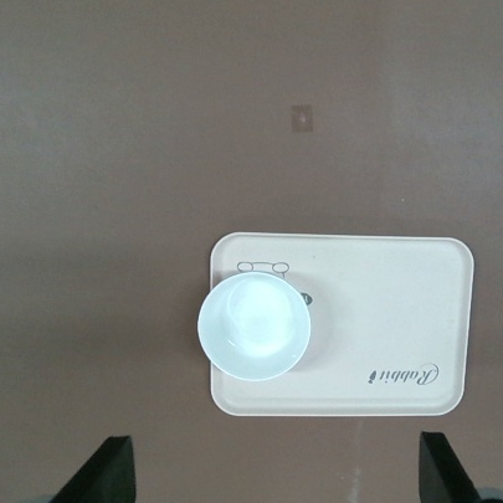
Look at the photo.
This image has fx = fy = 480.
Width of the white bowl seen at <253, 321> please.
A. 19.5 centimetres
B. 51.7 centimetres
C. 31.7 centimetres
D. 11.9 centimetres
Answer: D. 11.9 centimetres
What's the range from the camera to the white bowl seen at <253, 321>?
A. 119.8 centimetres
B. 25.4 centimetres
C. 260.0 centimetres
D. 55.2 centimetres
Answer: D. 55.2 centimetres
